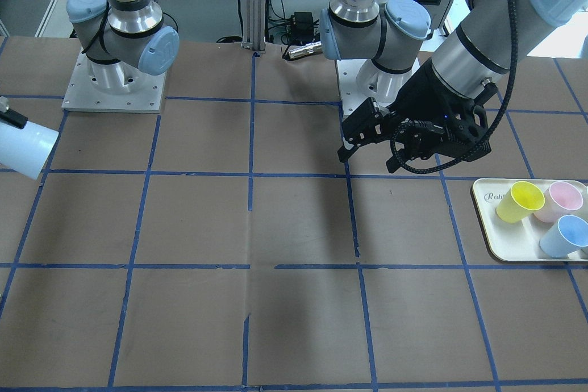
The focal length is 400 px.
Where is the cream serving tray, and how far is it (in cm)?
(520, 241), 90.7 cm
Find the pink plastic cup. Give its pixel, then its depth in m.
(561, 198), 0.921 m
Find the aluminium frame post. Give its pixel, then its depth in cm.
(254, 11), 109.3 cm
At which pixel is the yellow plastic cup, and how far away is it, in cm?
(522, 198), 92.1 cm
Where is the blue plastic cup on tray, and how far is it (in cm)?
(569, 233), 87.3 cm
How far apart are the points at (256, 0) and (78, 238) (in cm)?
75.9
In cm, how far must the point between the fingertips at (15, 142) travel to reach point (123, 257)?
37.3
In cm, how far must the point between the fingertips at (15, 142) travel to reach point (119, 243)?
37.3
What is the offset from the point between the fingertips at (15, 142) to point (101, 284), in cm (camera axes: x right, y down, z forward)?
-1.4, 24.7, 28.9
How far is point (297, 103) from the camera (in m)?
1.092
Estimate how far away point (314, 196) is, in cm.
94.7
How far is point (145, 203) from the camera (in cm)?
91.6
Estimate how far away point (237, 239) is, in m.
0.878
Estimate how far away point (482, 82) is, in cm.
42.6
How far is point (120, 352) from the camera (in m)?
0.752
